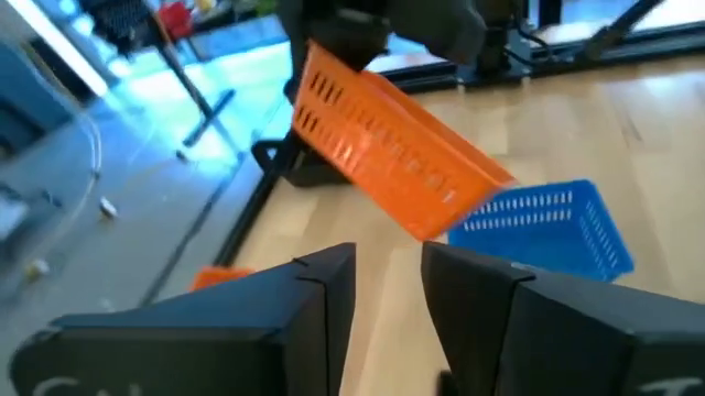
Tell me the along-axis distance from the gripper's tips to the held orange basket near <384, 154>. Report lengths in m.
0.133 meters more.

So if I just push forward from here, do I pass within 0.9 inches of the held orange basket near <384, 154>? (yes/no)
Yes

